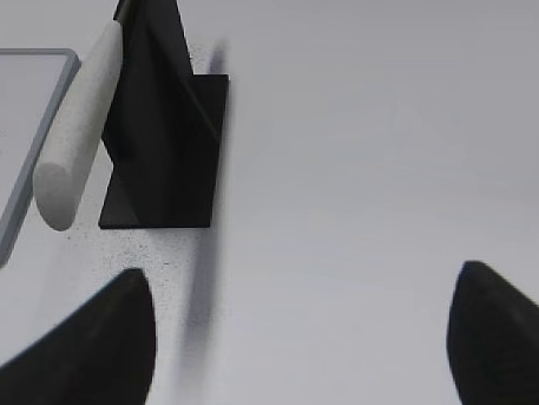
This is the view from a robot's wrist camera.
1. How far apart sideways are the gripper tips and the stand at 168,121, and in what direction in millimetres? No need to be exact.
Something like 89 millimetres to the left.
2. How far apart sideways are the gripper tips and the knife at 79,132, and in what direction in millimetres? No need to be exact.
Something like 101 millimetres to the left.
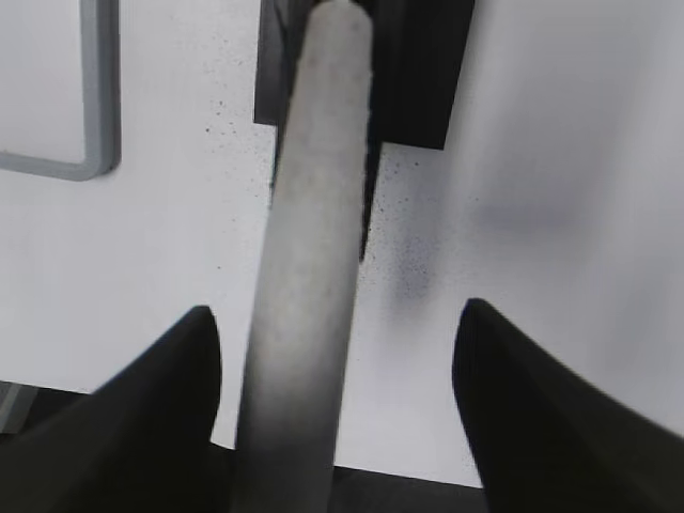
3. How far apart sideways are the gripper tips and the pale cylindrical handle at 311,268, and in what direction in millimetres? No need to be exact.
Something like 5 millimetres to the left.
